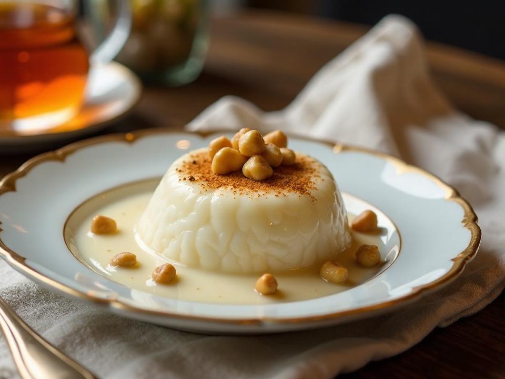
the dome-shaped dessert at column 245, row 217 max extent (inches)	3
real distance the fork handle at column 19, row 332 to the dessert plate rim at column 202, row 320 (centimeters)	7
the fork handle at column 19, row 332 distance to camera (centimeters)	39
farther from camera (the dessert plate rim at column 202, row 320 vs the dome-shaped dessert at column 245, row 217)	dome-shaped dessert
